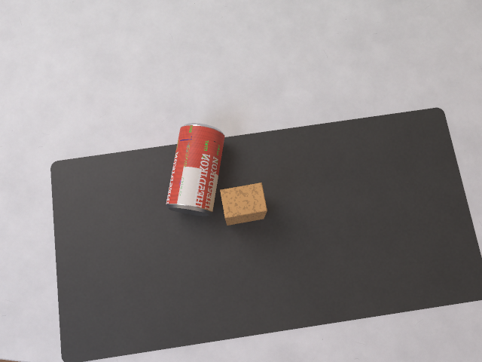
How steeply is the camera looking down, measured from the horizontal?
78°.

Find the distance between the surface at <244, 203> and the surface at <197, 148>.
10.4 cm.

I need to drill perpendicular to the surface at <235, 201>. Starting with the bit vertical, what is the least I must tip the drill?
0°.

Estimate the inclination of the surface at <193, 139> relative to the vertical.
78°.

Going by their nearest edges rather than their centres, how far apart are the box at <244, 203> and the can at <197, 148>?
1.0 cm.

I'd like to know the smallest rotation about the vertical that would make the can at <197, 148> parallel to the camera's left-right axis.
82°.

